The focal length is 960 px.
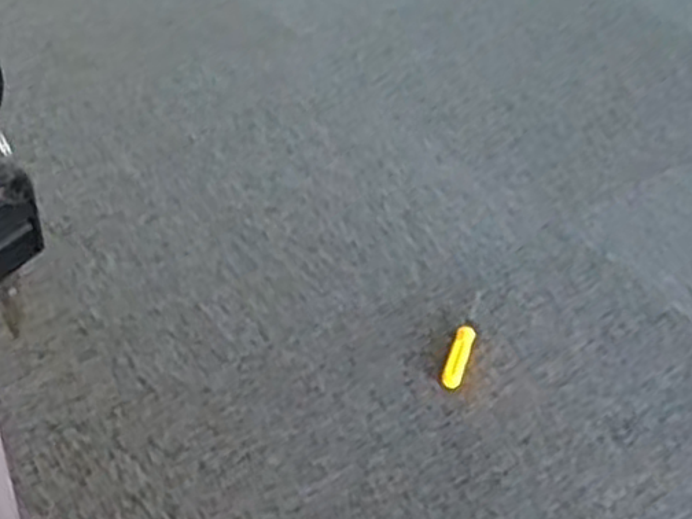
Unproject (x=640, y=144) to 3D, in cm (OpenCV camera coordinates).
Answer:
(35.9, -14.0, 120.6)

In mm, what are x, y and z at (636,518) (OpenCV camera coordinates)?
(225, 201, 758)

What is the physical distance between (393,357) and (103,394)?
0.26m

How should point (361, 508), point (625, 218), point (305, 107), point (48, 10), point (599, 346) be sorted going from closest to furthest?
1. point (361, 508)
2. point (599, 346)
3. point (625, 218)
4. point (305, 107)
5. point (48, 10)

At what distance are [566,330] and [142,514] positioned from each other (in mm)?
437

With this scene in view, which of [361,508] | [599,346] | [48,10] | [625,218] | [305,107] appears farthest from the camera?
[48,10]

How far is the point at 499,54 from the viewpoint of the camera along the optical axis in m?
1.39

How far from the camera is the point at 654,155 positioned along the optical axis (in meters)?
1.20

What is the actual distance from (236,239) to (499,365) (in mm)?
305

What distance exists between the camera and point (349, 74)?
1.29 m

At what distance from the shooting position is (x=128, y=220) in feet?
3.33

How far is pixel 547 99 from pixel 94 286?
26.15 inches

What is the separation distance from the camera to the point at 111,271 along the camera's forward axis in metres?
0.95

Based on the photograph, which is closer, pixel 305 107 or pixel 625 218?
pixel 625 218

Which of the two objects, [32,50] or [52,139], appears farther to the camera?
[32,50]

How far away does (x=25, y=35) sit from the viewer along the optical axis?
1.36m

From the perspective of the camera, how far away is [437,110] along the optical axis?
126.7 centimetres

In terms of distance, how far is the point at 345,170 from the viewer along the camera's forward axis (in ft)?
3.66

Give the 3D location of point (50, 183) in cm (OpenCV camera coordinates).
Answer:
(-33.2, -8.6, 105.6)

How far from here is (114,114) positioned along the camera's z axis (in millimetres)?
1187

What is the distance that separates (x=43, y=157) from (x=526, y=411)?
2.066ft

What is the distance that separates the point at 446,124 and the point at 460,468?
0.56 m

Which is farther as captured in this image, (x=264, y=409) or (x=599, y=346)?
(x=599, y=346)
